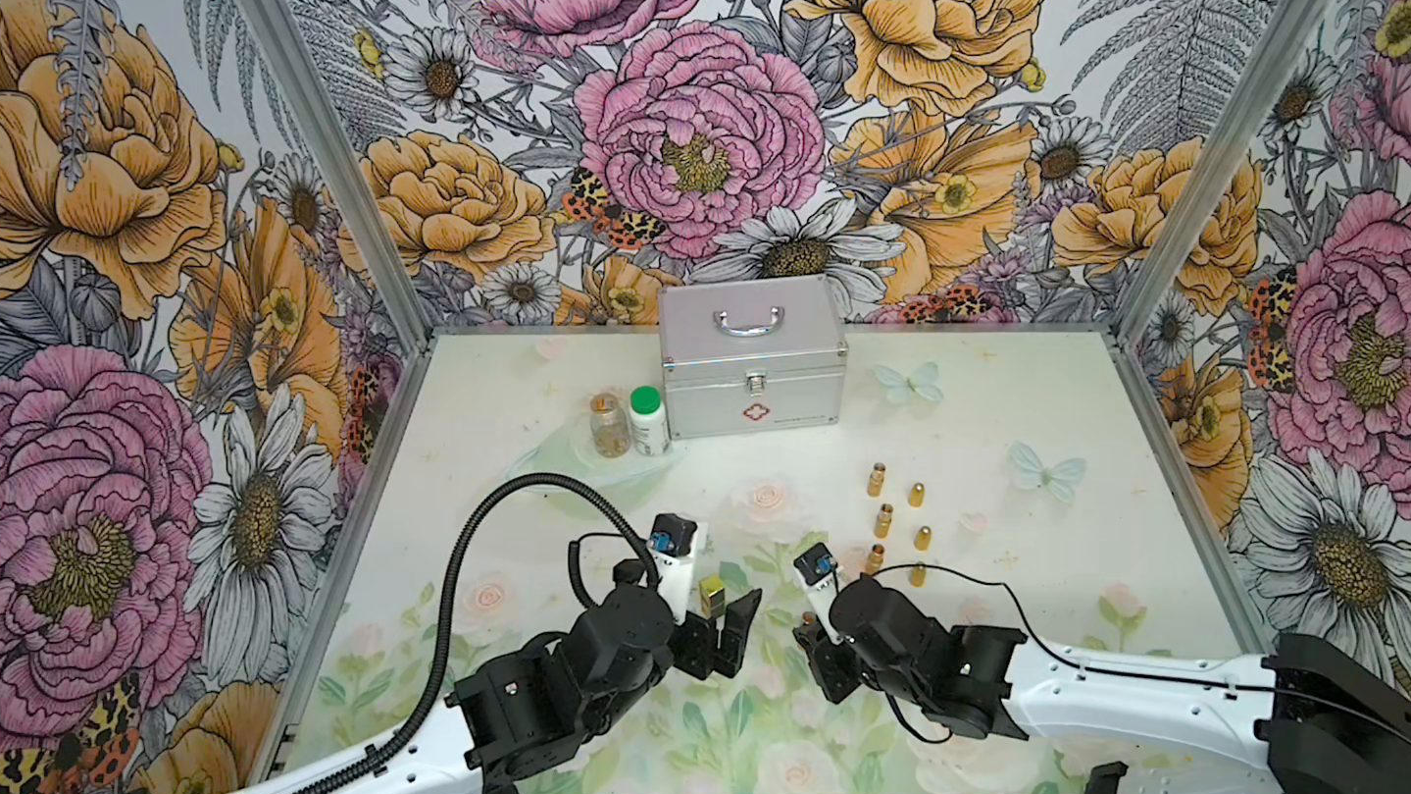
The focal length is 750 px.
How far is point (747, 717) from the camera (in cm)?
84.7
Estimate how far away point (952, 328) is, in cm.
128.8
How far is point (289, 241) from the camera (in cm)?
93.0
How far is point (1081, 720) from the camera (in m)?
0.548
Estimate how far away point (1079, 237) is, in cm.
114.4
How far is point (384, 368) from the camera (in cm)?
118.4
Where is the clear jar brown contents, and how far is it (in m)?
(610, 431), 1.055 m
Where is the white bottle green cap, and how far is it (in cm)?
(647, 403), 101.7 cm
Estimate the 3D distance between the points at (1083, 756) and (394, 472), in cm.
95.1
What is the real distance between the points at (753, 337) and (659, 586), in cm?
46.3
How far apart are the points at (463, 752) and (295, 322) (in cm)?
66.4
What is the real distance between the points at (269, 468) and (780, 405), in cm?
64.9
